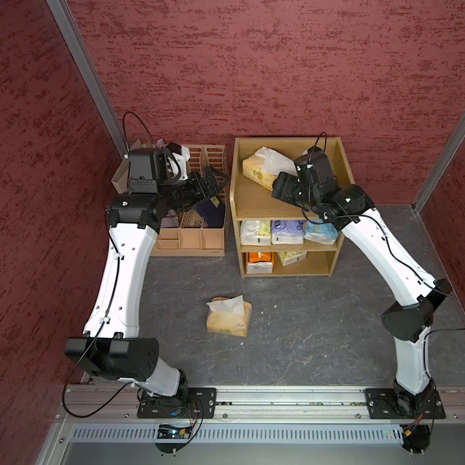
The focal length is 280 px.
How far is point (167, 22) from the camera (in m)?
0.747
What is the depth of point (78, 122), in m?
0.817
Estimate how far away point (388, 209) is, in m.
1.229
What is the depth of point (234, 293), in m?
0.964
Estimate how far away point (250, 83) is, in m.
0.868
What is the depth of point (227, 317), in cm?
85.2
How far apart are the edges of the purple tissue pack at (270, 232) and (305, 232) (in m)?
0.105
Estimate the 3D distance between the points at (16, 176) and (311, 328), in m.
0.854
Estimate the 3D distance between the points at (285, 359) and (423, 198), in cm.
90.5
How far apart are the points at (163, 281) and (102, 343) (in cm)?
53.7
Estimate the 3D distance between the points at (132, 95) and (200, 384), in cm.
91.3
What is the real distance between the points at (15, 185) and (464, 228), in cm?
129.9
